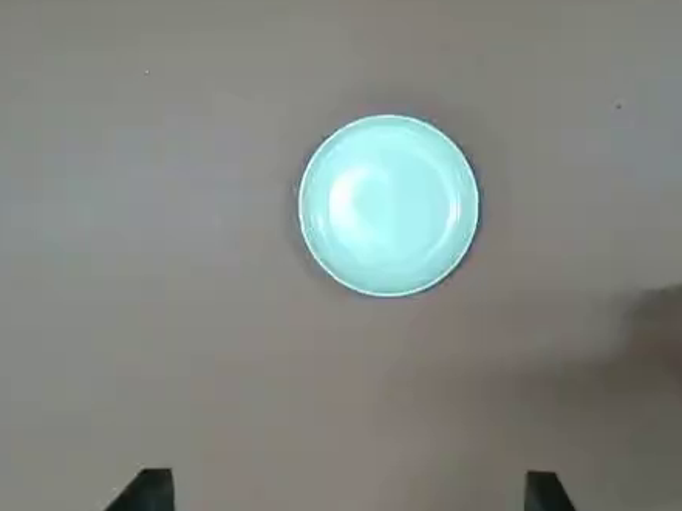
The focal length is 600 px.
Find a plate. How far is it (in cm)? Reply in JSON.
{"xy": [388, 206], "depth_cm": 67.7}
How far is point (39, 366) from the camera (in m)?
0.698
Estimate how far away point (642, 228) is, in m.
0.699
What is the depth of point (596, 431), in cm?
71.9
